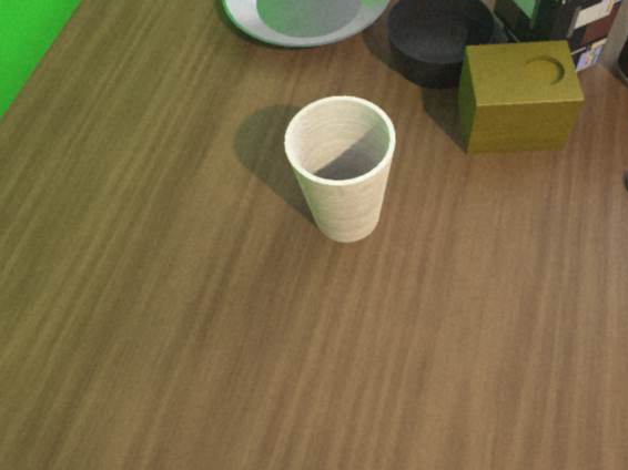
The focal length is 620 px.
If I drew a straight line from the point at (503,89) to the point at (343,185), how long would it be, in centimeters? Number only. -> 15.2
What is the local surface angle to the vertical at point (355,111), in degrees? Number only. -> 7
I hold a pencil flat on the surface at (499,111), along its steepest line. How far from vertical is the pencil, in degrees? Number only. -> 0
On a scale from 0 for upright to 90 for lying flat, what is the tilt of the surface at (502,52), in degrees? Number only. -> 90
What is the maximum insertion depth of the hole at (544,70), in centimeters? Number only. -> 0.5
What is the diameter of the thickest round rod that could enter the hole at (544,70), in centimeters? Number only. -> 2.9
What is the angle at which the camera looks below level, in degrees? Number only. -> 61
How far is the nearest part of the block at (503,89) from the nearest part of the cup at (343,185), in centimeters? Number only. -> 7.5
